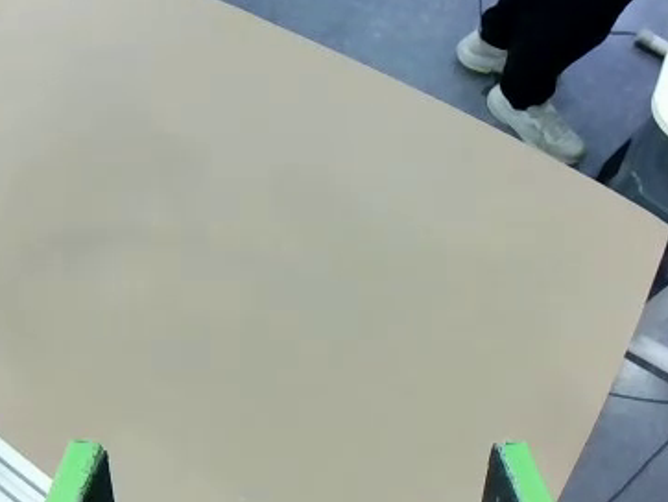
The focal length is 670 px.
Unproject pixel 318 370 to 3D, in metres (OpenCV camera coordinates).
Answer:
(-0.015, 0.119, 0.662)

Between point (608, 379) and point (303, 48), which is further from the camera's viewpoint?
point (303, 48)

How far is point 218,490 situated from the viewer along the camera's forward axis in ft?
2.016

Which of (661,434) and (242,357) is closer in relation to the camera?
(242,357)

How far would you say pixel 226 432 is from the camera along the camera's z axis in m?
0.636

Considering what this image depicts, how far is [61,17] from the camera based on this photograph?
84.2cm

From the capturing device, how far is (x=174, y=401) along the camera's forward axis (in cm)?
64.7

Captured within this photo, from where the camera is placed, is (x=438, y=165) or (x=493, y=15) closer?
(x=438, y=165)

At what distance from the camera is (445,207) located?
28.84 inches

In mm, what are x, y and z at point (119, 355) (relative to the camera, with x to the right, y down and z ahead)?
(-223, 108, 664)

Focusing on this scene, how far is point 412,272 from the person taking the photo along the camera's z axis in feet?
2.307

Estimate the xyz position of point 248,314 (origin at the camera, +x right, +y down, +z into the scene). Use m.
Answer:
(-0.088, 0.066, 0.683)

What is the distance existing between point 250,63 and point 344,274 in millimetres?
300

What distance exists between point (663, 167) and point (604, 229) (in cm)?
68.4

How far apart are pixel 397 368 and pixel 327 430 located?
0.094 metres

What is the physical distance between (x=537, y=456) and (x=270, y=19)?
167.1 cm

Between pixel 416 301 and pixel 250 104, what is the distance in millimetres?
308

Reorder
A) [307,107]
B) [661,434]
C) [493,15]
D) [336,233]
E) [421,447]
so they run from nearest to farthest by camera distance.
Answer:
[421,447], [336,233], [307,107], [661,434], [493,15]

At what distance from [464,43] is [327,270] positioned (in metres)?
1.362

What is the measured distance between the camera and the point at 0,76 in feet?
2.639

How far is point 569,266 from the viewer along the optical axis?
708 millimetres

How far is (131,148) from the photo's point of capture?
0.758 meters

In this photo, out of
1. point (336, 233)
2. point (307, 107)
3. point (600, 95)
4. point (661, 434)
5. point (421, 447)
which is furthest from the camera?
point (600, 95)
